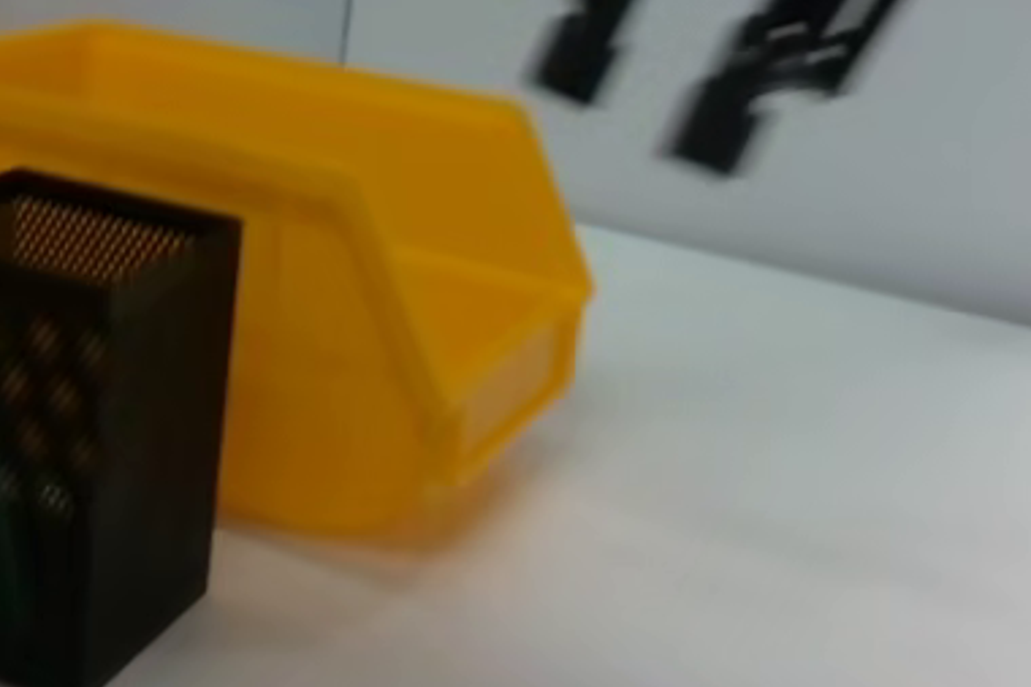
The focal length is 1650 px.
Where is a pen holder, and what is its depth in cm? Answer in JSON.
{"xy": [47, 351], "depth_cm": 38.6}
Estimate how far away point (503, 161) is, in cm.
57.7
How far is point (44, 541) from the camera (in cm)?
39.6
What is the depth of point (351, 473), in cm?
48.5
